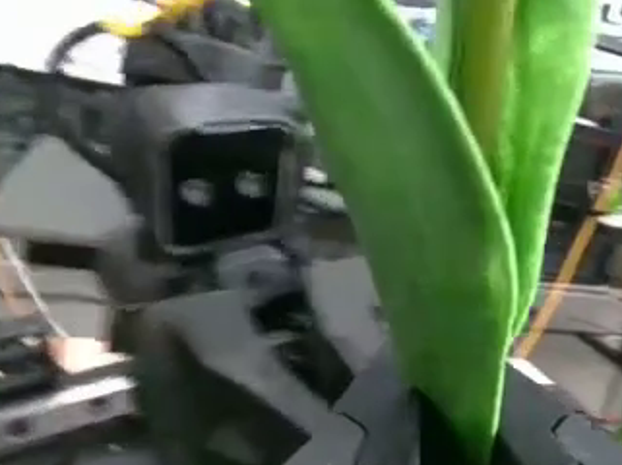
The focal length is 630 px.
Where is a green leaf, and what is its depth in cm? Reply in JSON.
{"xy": [405, 165], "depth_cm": 7.2}
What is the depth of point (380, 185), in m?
0.074
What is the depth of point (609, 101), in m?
3.976
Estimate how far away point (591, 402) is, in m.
2.759
